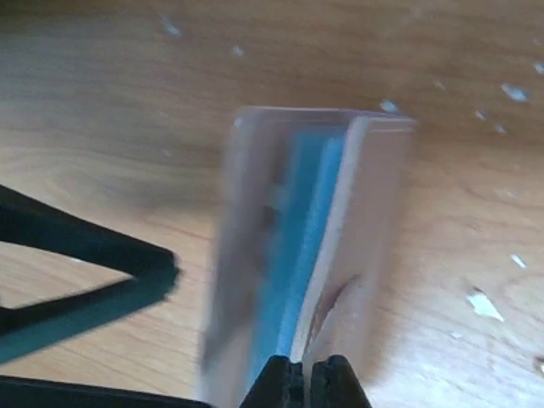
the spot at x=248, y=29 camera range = 20.2 cm
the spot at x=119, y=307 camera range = 18.4 cm
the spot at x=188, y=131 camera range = 22.0 cm
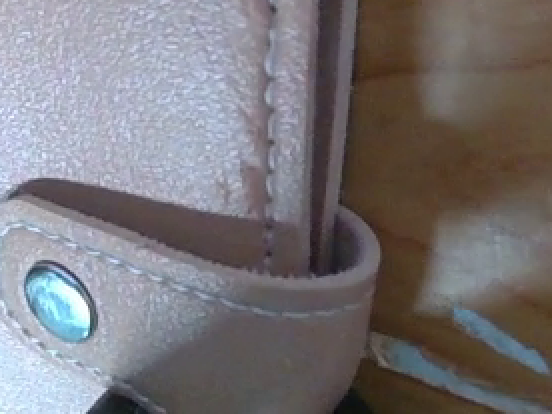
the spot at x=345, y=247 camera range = 7.7 cm
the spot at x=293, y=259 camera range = 7.5 cm
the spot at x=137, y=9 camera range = 6.9 cm
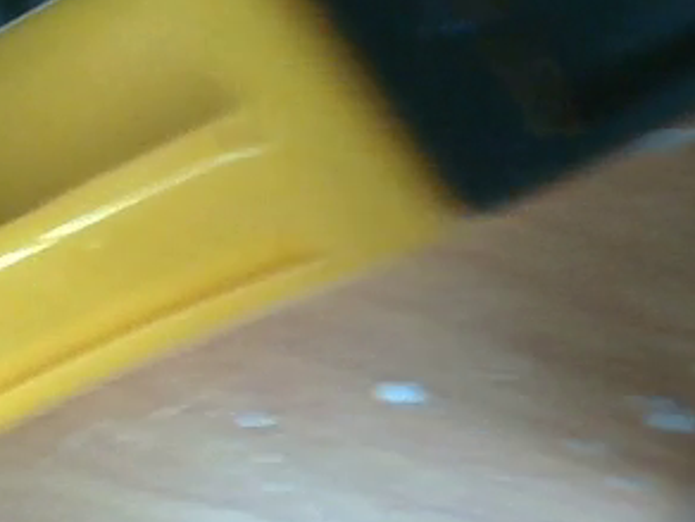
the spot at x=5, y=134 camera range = 16.5 cm
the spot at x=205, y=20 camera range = 9.9 cm
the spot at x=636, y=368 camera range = 13.4 cm
